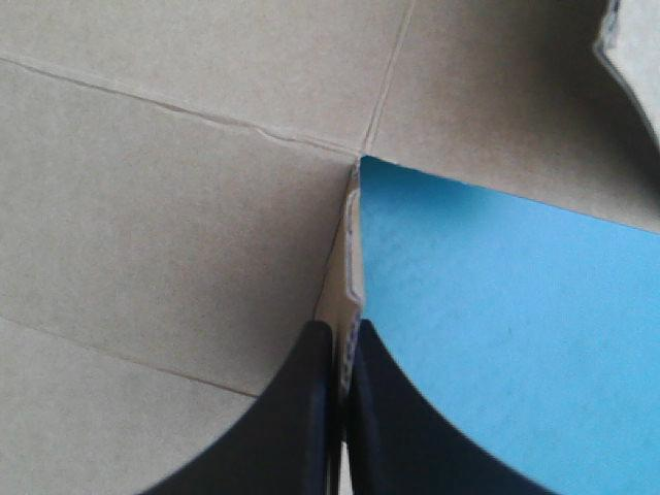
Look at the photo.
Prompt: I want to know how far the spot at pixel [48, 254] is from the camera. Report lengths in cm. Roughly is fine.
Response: 22

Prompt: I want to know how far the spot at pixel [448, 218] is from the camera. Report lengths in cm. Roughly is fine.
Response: 24

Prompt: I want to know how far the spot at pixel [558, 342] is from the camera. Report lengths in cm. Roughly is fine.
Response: 25

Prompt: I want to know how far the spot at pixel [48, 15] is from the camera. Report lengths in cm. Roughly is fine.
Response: 21

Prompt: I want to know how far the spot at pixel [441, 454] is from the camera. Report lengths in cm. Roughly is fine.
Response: 7

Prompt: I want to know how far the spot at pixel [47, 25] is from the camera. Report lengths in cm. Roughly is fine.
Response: 21

